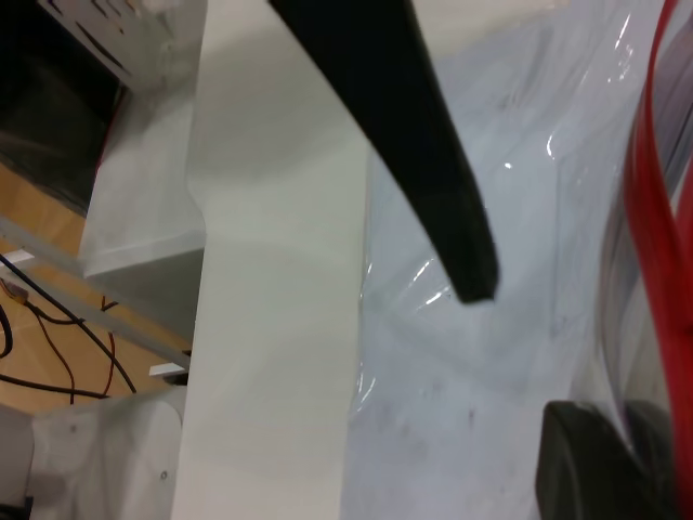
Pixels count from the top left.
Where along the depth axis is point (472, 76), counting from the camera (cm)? 36.9 cm
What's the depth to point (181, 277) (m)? 1.040 m
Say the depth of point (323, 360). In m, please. 0.337 m
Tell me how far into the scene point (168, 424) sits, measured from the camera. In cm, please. 75.2 cm
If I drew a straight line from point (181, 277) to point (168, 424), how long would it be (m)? 0.334 m
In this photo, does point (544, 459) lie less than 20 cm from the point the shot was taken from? Yes
